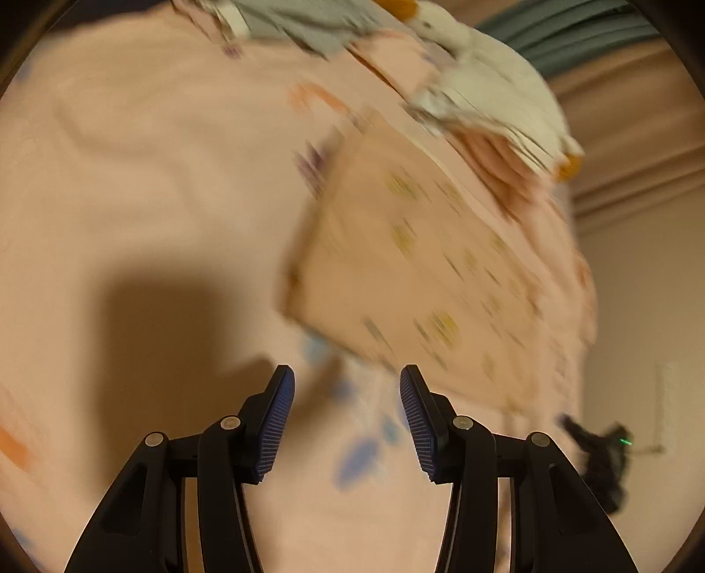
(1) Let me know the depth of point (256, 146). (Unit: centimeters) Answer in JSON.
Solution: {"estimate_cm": 16.9}
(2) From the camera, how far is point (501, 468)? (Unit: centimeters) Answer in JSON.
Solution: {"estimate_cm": 6.4}
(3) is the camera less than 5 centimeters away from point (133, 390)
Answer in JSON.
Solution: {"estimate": false}
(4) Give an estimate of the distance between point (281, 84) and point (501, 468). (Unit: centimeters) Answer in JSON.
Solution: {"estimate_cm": 31.4}
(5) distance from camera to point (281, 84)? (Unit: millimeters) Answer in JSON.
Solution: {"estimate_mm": 193}
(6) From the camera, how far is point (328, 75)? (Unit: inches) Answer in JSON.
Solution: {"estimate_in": 9.6}
